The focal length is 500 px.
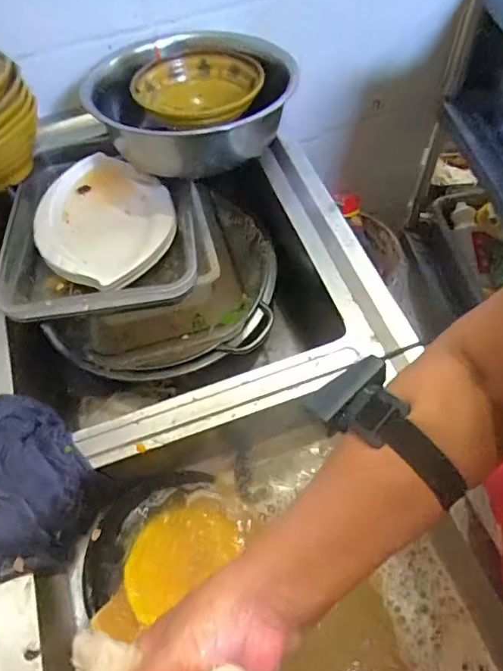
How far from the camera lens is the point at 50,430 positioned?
56.2 cm

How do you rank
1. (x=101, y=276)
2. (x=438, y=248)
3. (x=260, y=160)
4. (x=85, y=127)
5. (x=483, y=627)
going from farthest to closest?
1. (x=438, y=248)
2. (x=85, y=127)
3. (x=260, y=160)
4. (x=101, y=276)
5. (x=483, y=627)

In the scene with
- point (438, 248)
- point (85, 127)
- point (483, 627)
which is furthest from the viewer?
point (438, 248)

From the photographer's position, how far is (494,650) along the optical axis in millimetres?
550

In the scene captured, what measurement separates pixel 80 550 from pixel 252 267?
48.5cm

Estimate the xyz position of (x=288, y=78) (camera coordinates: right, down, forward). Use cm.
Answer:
(5.9, -41.3, 80.2)

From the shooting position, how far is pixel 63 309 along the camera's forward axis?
2.053 feet

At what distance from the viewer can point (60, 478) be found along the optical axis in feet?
1.74

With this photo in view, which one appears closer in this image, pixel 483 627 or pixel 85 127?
pixel 483 627

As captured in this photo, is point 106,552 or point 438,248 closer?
point 106,552

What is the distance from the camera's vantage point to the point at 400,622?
0.56m

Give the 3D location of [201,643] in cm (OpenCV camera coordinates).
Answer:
(-2.9, 18.1, 29.7)

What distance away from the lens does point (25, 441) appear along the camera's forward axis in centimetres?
53.5

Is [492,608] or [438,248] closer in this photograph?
[492,608]

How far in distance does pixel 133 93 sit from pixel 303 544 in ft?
2.31

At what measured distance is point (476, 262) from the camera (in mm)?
1338

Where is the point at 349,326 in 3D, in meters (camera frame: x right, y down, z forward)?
(0.119, -0.011, 0.616)

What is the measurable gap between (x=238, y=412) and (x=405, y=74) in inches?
45.91

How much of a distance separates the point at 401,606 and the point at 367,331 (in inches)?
12.34

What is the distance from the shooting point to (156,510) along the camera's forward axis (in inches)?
25.02

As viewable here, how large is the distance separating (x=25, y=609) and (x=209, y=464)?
0.853 ft

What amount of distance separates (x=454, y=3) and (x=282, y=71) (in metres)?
0.71

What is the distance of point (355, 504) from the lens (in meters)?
0.32
